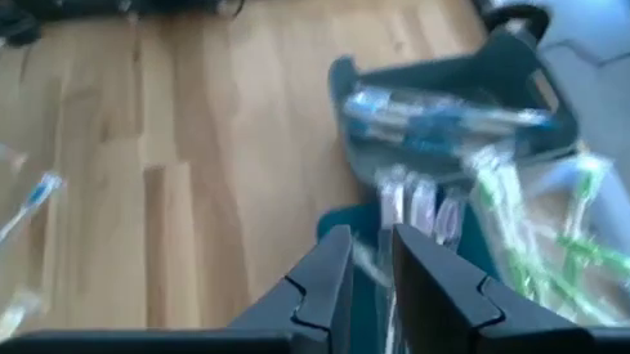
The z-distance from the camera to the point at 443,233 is 12.5 inches.
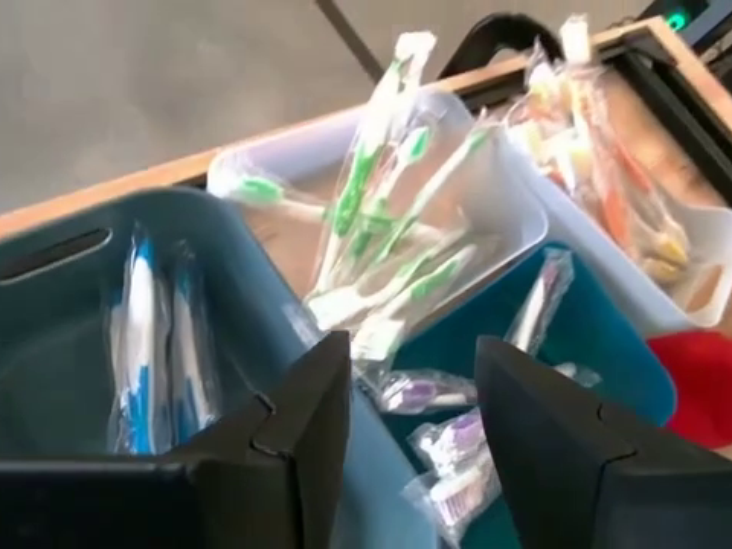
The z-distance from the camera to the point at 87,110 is 49.3 inches.
